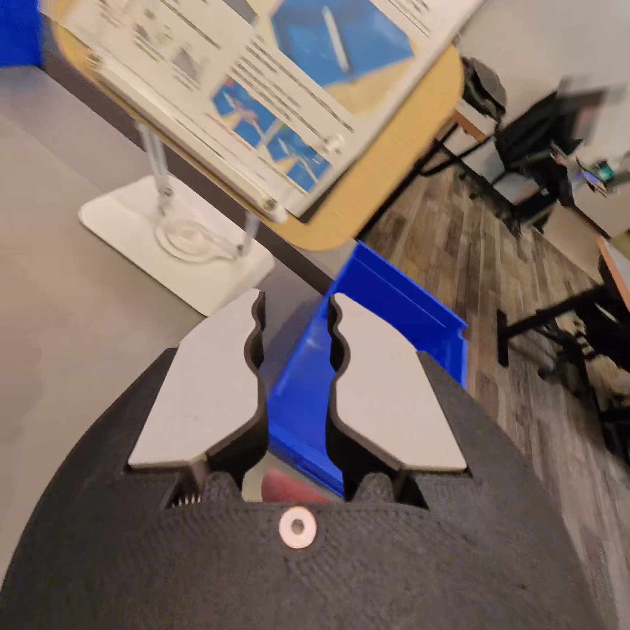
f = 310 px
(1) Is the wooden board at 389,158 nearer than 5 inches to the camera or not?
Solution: nope
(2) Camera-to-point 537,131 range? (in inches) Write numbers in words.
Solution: one hundred twenty-two inches
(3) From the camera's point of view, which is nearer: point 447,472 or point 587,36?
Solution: point 447,472
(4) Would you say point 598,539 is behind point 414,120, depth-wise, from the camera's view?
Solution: yep
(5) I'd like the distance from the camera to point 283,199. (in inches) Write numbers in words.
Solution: eleven inches
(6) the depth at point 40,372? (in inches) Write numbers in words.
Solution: eleven inches
